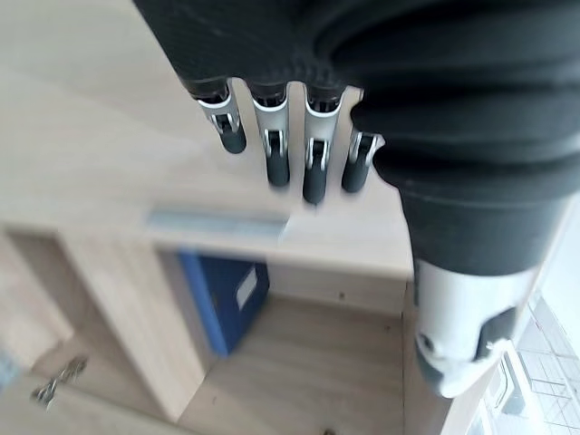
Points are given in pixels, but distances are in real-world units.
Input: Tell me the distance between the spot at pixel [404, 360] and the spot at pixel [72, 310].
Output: Approximately 74.2 cm.
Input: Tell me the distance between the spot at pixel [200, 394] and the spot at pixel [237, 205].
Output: Approximately 45.4 cm.
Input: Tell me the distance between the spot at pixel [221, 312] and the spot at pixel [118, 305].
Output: Approximately 17.7 cm.
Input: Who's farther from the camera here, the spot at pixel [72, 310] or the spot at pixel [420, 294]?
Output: The spot at pixel [72, 310] is the more distant one.
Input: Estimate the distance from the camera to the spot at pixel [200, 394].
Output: It's 50.1 cm away.
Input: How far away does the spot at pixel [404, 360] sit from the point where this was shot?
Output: It's roughly 50.9 cm from the lens.
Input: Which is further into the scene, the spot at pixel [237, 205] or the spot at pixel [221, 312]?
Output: Farther: the spot at pixel [221, 312]
